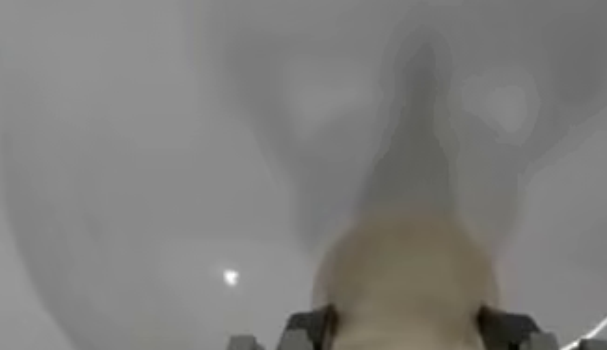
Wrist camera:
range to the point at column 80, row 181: 0.30m
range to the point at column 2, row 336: 0.31m
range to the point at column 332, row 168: 0.30m
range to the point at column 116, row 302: 0.30m
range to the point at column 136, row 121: 0.30m
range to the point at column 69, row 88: 0.30m
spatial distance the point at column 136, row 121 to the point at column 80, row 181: 0.04m
